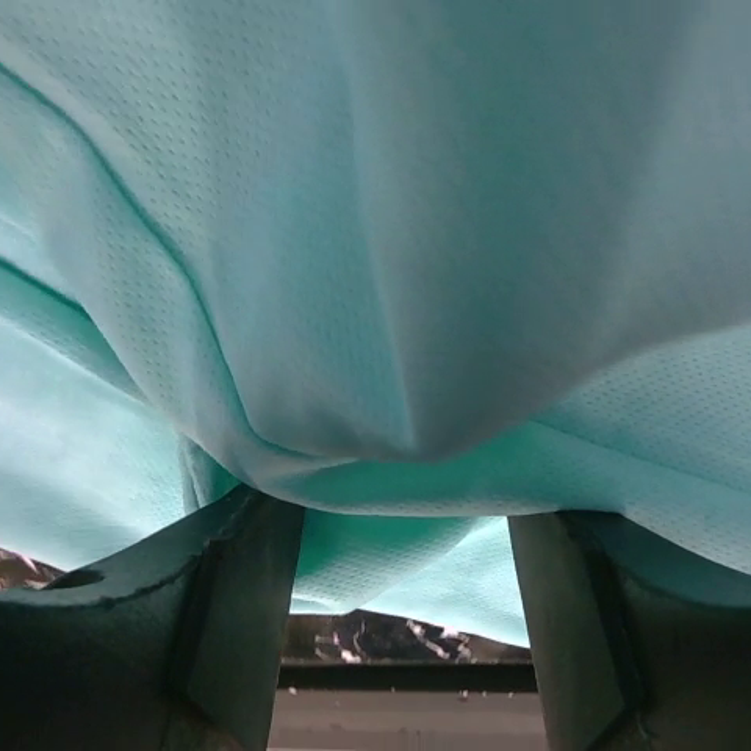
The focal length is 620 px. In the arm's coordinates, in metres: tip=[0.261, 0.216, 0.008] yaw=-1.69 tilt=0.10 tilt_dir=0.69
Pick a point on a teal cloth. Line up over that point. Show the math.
Teal cloth: pixel (426, 269)
Where the gripper would land: (402, 462)
Error right in the image: about 0.005 m
Error up in the image: about 0.064 m
Image right, in the arm's axes = (cos(yaw), sin(yaw)) = (cos(-1.69), sin(-1.69)) = (-0.119, -0.993)
Image up, in the arm's axes = (-sin(yaw), cos(yaw)) = (0.993, -0.119)
Move = error right * image right + error up * image up = 0.005 * (-0.119, -0.993) + 0.064 * (0.993, -0.119) = (0.063, -0.013) m
Goal = tip + move = (0.261, 0.216) + (0.063, -0.013) = (0.324, 0.203) m
Length of the move = sqrt(0.063^2 + (-0.013)^2) = 0.064 m
Already lined up (within 0.02 m)? 0.064 >= 0.02, so no
